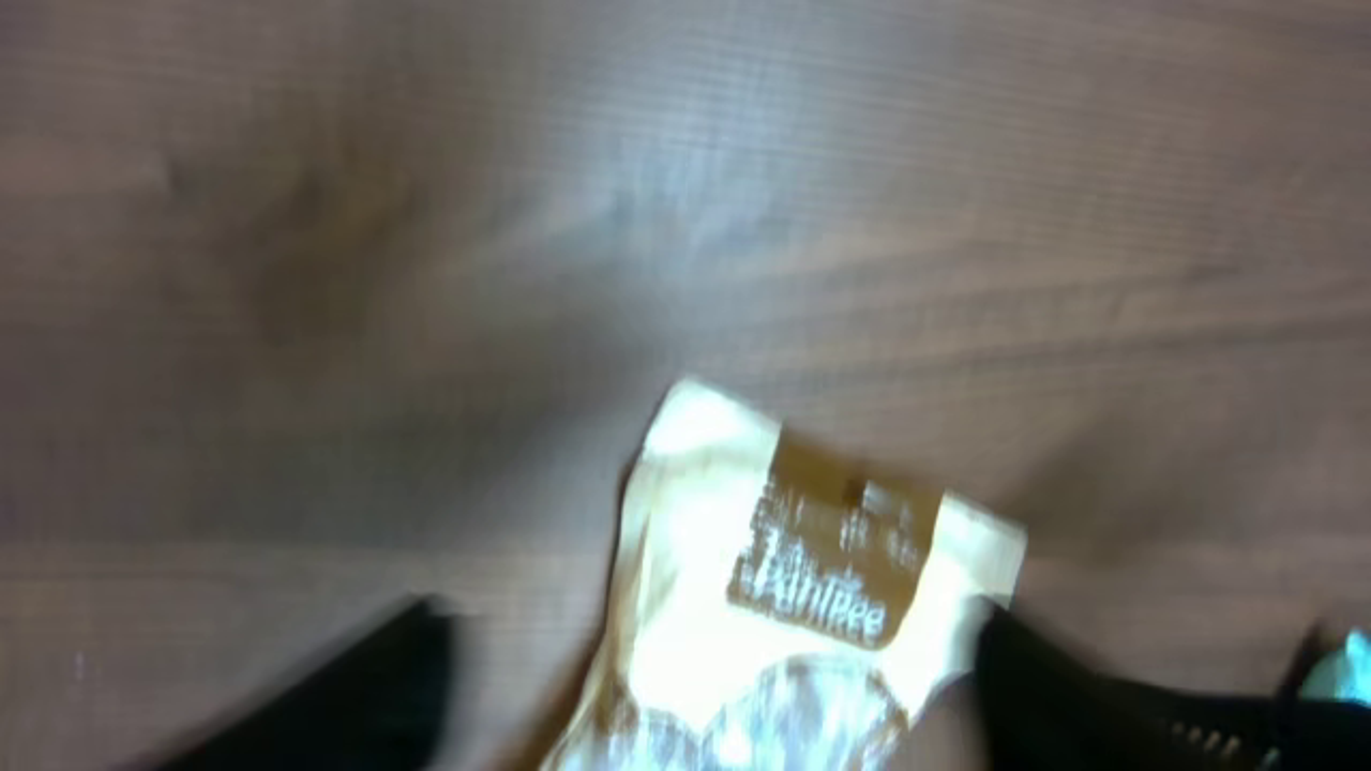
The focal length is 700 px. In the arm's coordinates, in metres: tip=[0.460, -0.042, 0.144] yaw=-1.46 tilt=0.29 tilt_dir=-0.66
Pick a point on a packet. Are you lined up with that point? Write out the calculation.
Packet: pixel (806, 568)
Going straight down, the gripper lands at: (597, 378)
Offset right in the image ~ 0.069 m
Offset up in the image ~ -0.064 m
Image right, in the arm's axes = (cos(yaw), sin(yaw)) = (cos(-1.46), sin(-1.46)) = (0.111, -0.994)
Image up, in the arm's axes = (-sin(yaw), cos(yaw)) = (0.994, 0.111)
Move = offset right * image right + offset up * image up = 0.069 * (0.111, -0.994) + (-0.064) * (0.994, 0.111) = (-0.056, -0.076) m
Goal = tip + move = (0.460, -0.042) + (-0.056, -0.076) = (0.404, -0.118) m
Length of the move = sqrt((-0.056)**2 + (-0.076)**2) = 0.094 m
Lined up (within 0.02 m)? 0.094 >= 0.02, so no
